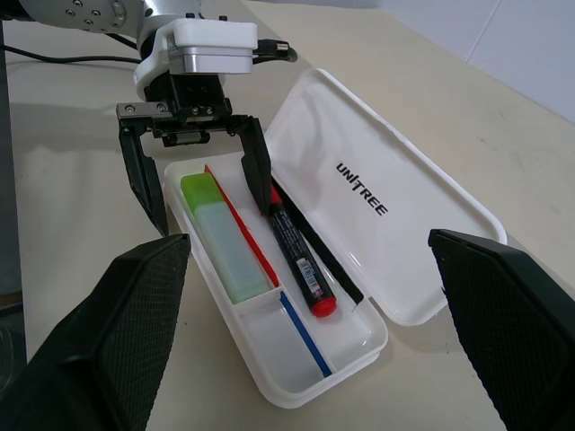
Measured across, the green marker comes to 2.8 centimeters.
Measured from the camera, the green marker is 23.7 centimeters away.
